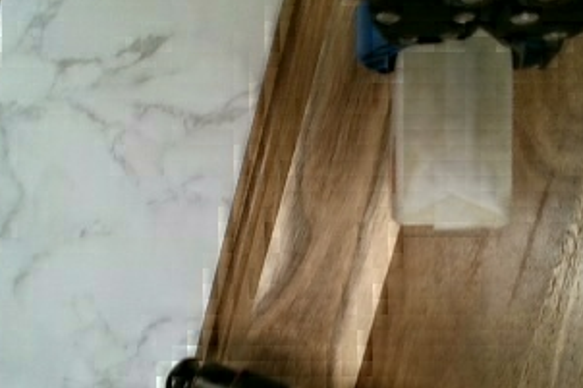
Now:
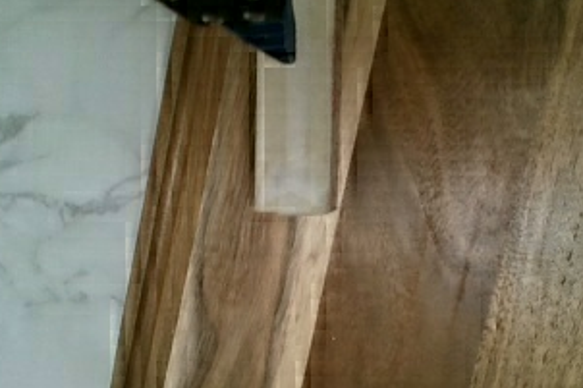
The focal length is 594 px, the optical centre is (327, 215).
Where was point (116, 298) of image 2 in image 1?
[225, 199]
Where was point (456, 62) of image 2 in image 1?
out of view
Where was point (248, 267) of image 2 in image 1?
[343, 168]
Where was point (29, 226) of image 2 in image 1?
[157, 134]
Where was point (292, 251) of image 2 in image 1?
[384, 156]
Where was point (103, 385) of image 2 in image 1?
[207, 276]
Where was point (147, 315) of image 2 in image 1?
[251, 210]
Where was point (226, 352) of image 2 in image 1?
[318, 246]
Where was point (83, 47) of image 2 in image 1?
out of view
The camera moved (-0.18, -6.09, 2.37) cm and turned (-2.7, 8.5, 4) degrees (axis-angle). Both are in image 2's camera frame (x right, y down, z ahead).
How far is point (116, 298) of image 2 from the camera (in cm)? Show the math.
Same point in image 1: (225, 199)
Lens distortion: small
Corrected for the turn = (225, 199) rotated by (2.7, -8.5, -4) degrees = (129, 180)
Parallax in y = 180 - 298 = -118 px
Pixels from centre = 180 - 215 = -35 px
Depth = (focal length × move down - pixels from centre × move ahead) / parallax = (594 × (-6.09) - (-35) × 2.37) / (-118) = (-3617.46 - (-82.95)) / (-118) = -3534.51 / (-118) = 30.0 cm
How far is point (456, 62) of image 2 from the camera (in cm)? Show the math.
Same point in image 1: out of view, so can't triangulate
Depth by eye ≈ 25.2 cm
